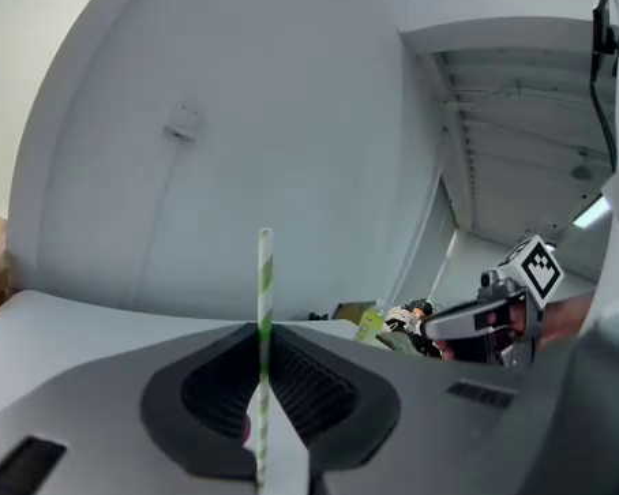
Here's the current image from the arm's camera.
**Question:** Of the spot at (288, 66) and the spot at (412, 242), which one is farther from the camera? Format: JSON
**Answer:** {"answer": "spot at (412, 242)"}

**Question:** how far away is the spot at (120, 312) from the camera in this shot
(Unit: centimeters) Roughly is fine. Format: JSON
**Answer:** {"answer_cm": 35}

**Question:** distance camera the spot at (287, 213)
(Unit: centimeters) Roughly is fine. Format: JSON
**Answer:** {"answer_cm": 72}

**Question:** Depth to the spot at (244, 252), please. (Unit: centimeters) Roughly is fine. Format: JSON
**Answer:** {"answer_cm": 65}

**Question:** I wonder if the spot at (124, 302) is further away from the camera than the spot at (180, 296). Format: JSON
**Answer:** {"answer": false}

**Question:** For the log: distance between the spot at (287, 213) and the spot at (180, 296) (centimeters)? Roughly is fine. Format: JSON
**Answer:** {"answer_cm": 45}

